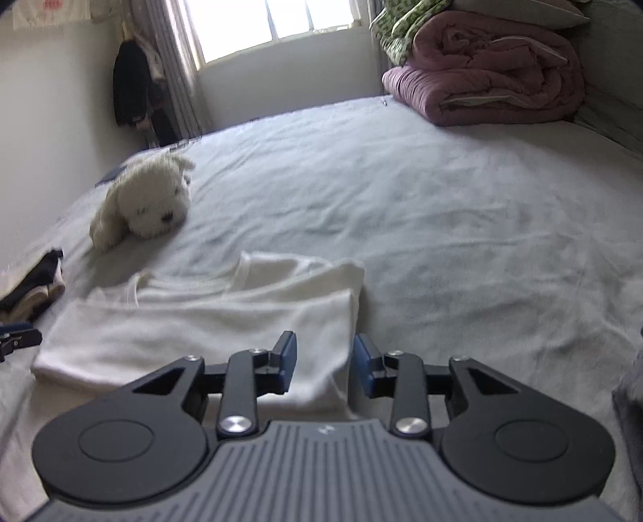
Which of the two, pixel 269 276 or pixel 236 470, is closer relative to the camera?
pixel 236 470

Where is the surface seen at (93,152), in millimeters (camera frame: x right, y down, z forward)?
(-1708, -844, 1605)

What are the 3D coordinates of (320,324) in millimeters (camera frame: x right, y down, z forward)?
(-1, 34, 171)

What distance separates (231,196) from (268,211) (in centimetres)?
11.7

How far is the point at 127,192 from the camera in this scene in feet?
1.259

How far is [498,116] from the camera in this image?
21.73 inches

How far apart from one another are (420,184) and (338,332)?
269 mm

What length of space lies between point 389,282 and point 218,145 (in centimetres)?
91.1

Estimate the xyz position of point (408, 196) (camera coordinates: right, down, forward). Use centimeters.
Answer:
(10.2, -8.4, 34.1)

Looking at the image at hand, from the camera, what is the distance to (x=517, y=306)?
182mm

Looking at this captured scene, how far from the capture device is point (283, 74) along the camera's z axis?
192.3 cm

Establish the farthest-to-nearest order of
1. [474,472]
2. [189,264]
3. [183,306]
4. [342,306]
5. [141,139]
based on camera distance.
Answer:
[141,139], [189,264], [183,306], [342,306], [474,472]

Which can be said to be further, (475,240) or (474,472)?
(475,240)

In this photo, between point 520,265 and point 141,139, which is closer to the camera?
point 520,265

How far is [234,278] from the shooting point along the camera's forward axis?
26.2 cm

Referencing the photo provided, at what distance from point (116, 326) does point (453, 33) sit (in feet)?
2.714

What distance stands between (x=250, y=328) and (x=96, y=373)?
155 mm

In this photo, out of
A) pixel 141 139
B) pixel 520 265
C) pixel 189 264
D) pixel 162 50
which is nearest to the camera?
pixel 520 265

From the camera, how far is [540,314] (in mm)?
170

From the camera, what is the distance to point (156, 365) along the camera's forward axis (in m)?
0.199

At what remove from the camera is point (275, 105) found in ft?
6.784

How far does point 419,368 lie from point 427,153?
0.447m

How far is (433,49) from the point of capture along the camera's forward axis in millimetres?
535
